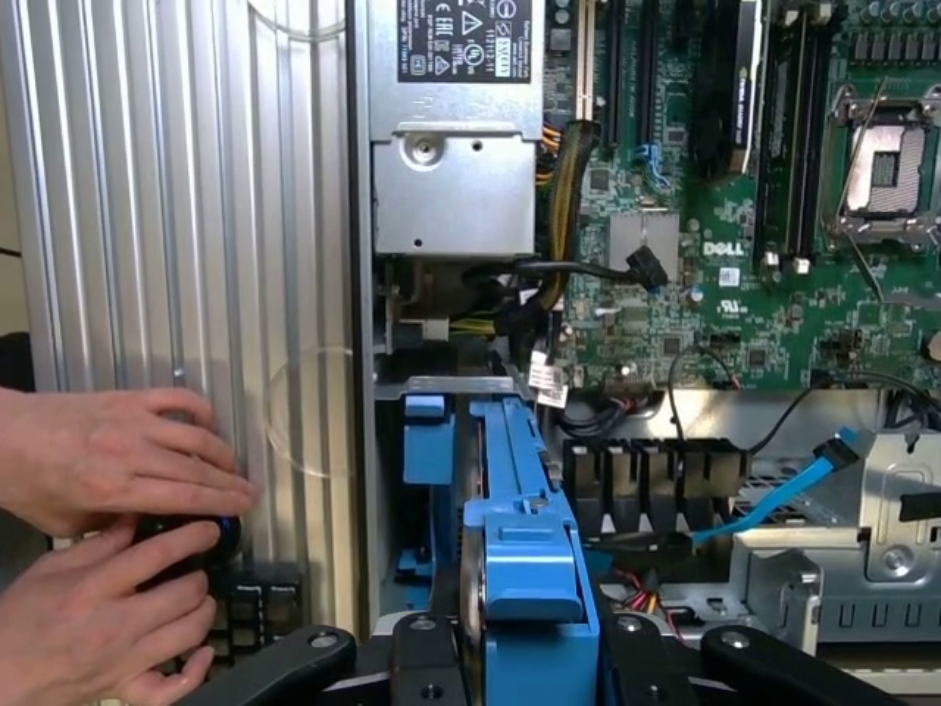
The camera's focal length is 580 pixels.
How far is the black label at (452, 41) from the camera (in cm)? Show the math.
Actual size: about 5.0 cm
Edges: (399, 41), (531, 41)
Size in pixels = 531 - 399 = 132 px
Depth = focal length * actual size / size in pixels = 580 * 5.0 / 132 = 22.0 cm
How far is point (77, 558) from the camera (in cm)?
34.7
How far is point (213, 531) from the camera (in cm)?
37.6
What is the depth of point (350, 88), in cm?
21.5
